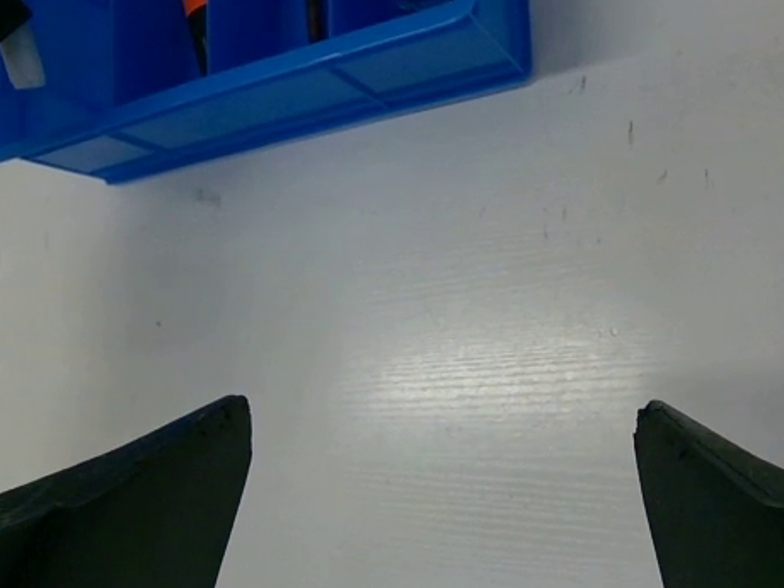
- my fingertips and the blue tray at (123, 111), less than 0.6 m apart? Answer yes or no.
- Yes
